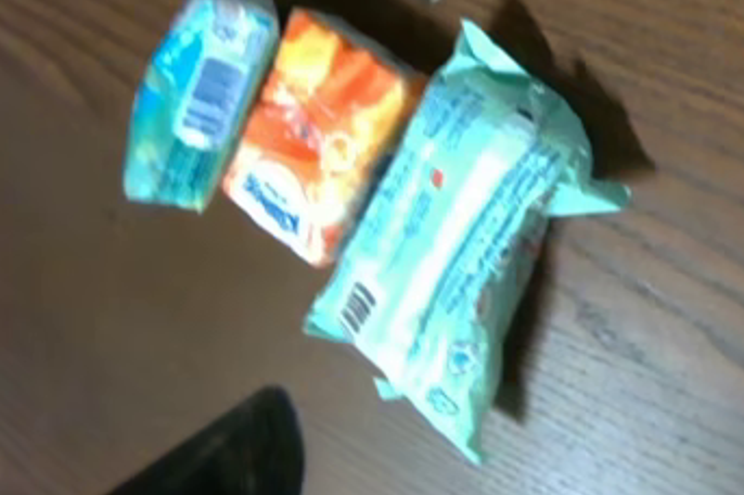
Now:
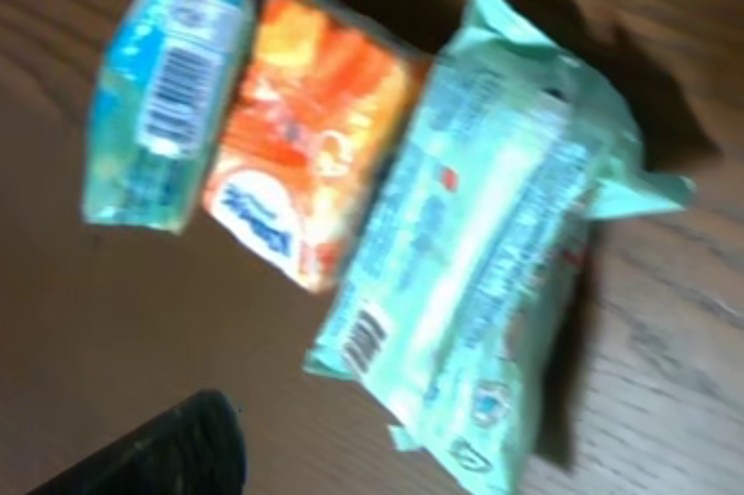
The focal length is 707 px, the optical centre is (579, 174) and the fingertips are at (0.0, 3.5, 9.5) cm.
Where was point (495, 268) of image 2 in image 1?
[470, 251]
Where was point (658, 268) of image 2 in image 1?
[600, 257]
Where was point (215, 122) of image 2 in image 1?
[239, 120]
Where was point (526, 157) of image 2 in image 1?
[499, 164]
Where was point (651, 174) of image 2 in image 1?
[598, 182]
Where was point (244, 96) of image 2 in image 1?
[264, 99]
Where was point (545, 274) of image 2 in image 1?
[509, 257]
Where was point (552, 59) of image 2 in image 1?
[524, 86]
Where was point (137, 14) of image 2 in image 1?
[180, 27]
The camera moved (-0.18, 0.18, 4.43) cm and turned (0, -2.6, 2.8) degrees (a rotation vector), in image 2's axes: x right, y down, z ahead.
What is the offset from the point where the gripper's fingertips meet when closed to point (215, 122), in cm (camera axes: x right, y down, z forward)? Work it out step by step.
Match in image 1: (239, 120)
Lens distortion: small
Corrected for the turn = (239, 120) rotated by (0, 2.6, -2.8) degrees = (276, 137)
Disparity in x = 276 - 215 = 61 px
Pixels from centre = 276 - 579 = -303 px
Depth = (focal length * move right - pixels from centre * move ahead) / disparity = (707 * (-0.18) - (-303) * 4.43) / 61 = (-127.26 - (-1342.29)) / 61 = 1215.03 / 61 = 19.9 cm
Right of the camera = (x - centre x) * depth / focal length = (215 - 579) * 19.9 / 707 = -10.2 cm
Down from the camera = (y - centre y) * depth / focal length = (122 - 174) * 19.9 / 707 = -1.5 cm
From the fingertips = (right, down, depth) - fingertips = (-10.2, -1.5, 19.9) - (0.0, 3.5, 9.5) = (-10.2, -5.0, 10.4) cm
Between the fingers? no
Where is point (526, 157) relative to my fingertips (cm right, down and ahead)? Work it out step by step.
Match in image 1: (499, 164)
Lens distortion: small
Corrected for the turn = (499, 164) rotated by (0, 2.6, -2.8) degrees = (531, 167)
Disparity in y = 167 - 157 = 10 px
Pixels from centre = 167 - 174 = -7 px
Depth = (focal length * move down - pixels from centre * move ahead) / disparity = (707 * 0.18 - (-7) * 4.43) / 10 = (127.26 - (-31.01)) / 10 = 158.27 / 10 = 15.8 cm
Right of the camera = (x - centre x) * depth / focal length = (526 - 579) * 15.8 / 707 = -1.2 cm
Down from the camera = (y - centre y) * depth / focal length = (157 - 174) * 15.8 / 707 = -0.4 cm
From the fingertips = (right, down, depth) - fingertips = (-1.2, -0.4, 15.8) - (0.0, 3.5, 9.5) = (-1.2, -3.9, 6.3) cm
Between the fingers? no
